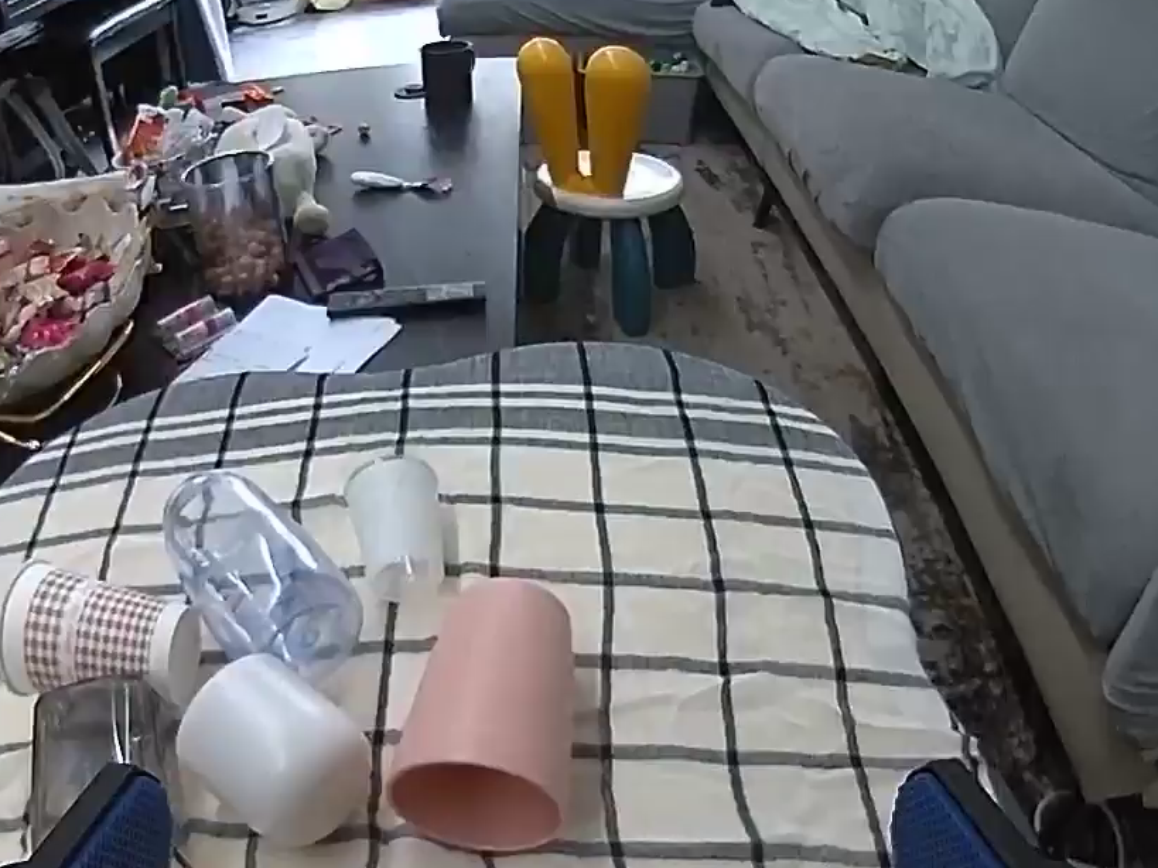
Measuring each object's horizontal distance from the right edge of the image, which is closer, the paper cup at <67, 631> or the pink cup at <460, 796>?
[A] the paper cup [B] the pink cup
B
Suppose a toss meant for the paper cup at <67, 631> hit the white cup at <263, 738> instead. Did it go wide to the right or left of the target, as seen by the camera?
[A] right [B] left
A
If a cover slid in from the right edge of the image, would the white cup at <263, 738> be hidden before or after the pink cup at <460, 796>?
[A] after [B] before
A
